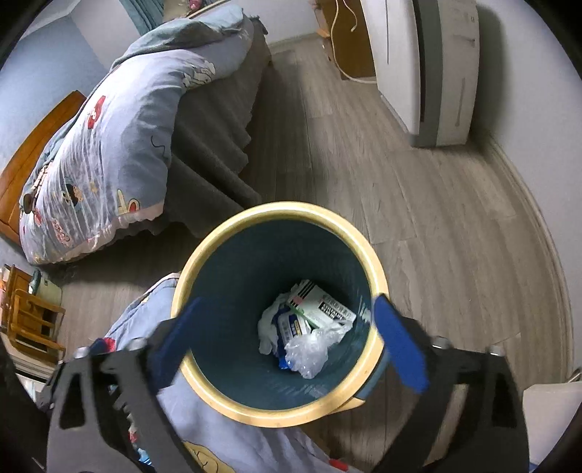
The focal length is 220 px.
depth from camera for the white tissue located at (269, 328)
(in mm) Number only.
Answer:
414
Between the spot at (245, 347) and the spot at (333, 404), which is nearer the lens?
Answer:
spot at (333, 404)
Say the depth of the spot at (187, 324). (in mm) Number only.
Answer:
93
What's the depth to the spot at (126, 170)? (in mm) Number only.
Answer:
232
Depth difference? the spot at (362, 163) vs. the spot at (234, 229). (in mm) Number only.
Answer:
331
Under 330 millimeters from the camera, the spot at (261, 410)? Return a boolean.
Answer:
true
